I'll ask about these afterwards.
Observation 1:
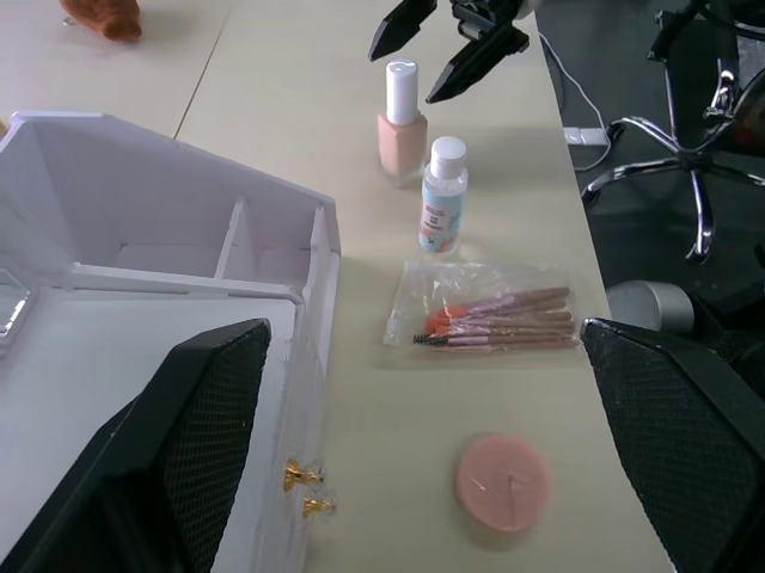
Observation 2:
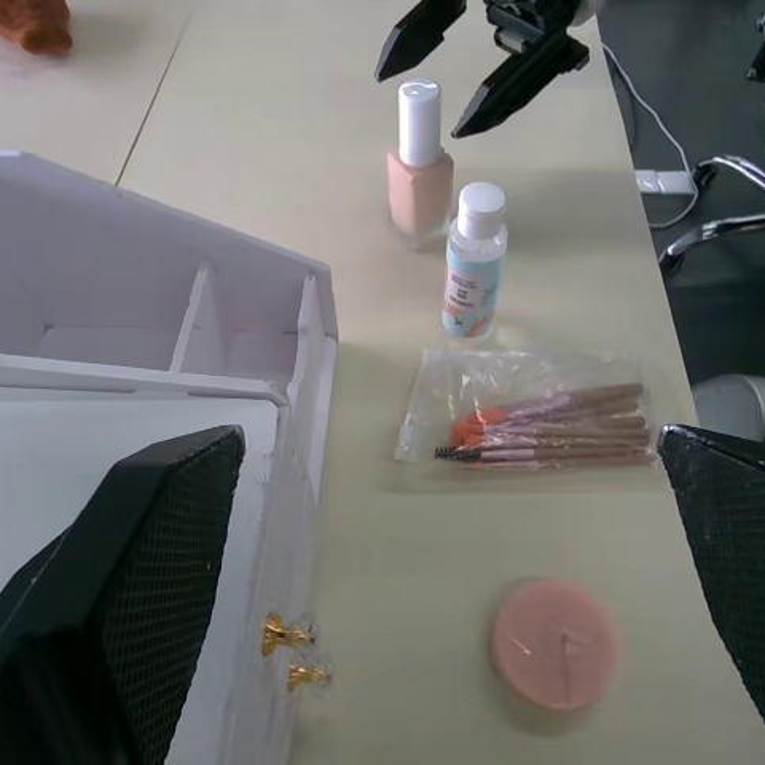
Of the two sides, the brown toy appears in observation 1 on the left.
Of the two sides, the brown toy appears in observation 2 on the left.
